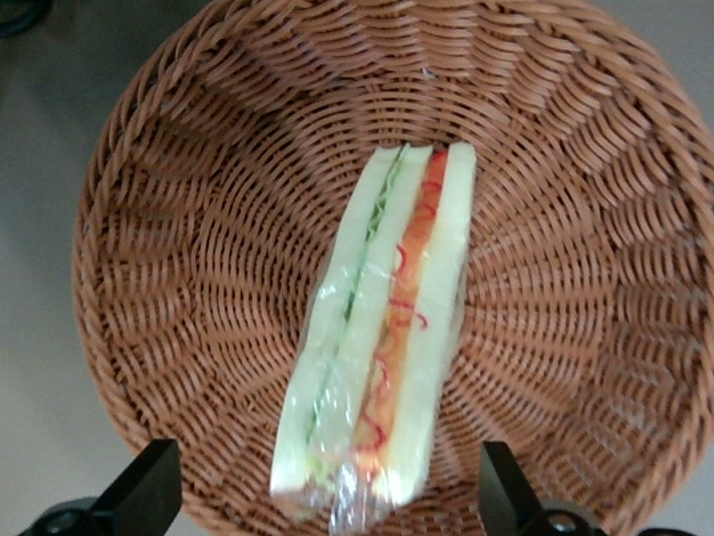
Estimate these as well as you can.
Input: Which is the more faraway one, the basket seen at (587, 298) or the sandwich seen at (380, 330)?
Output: the basket
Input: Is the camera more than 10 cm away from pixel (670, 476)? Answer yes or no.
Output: yes
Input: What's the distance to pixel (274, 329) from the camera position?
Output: 28.0 cm
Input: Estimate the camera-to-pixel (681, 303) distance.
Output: 21.0 cm
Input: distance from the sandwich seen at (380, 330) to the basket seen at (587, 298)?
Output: 12.1 cm
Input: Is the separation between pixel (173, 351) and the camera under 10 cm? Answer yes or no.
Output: no
